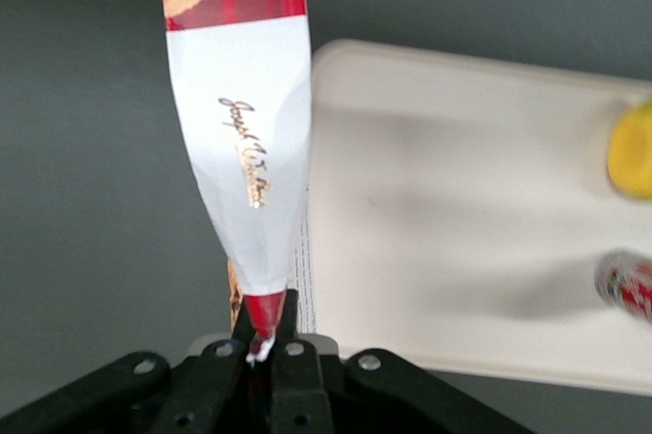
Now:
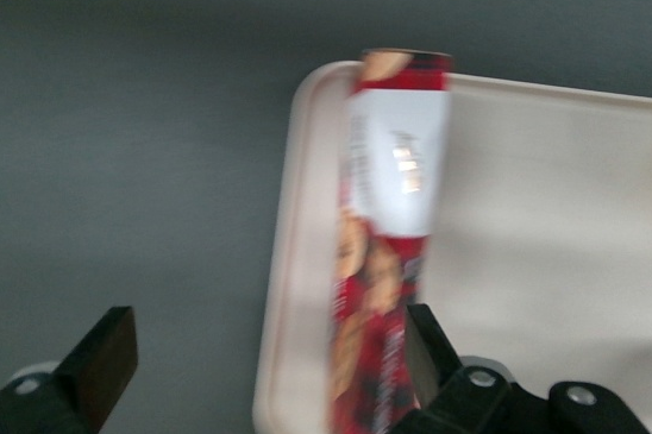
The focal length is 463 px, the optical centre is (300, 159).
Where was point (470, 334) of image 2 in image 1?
[439, 259]
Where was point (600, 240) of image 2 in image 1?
[538, 188]
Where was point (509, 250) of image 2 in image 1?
[471, 195]
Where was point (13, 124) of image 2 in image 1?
[68, 93]
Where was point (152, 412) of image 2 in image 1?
[193, 323]
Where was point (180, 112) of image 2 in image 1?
hidden
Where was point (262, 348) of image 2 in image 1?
hidden
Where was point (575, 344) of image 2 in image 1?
[516, 264]
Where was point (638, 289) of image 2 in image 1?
[563, 224]
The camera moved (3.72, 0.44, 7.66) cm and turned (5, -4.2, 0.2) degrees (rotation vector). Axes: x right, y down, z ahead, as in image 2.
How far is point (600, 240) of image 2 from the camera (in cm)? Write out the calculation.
In image 1: (538, 188)
Lens distortion: small
Corrected for the turn = (538, 188) rotated by (-5, 4.2, -0.2) degrees = (585, 230)
Shift in x = 585 − 600 = -15 px
Pixels from centre = 585 − 300 = 285 px
Depth = (focal length × move right − pixels from centre × move ahead) / shift = (463 × 3.72 − 285 × 7.66) / (-15) = (1722.36 − 2183.1) / (-15) = -460.74 / (-15) = 30.7 cm
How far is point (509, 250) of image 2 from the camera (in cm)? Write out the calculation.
In image 1: (471, 195)
Lens distortion: small
Corrected for the turn = (471, 195) rotated by (-5, 4.2, -0.2) degrees = (513, 237)
Shift in y = 237 − 250 = -13 px
Pixels from centre = 237 − 159 = 78 px
Depth = (focal length × move down − pixels from centre × move ahead) / shift = (463 × 0.44 − 78 × 7.66) / (-13) = (203.72 − 597.48) / (-13) = -393.76 / (-13) = 30.3 cm
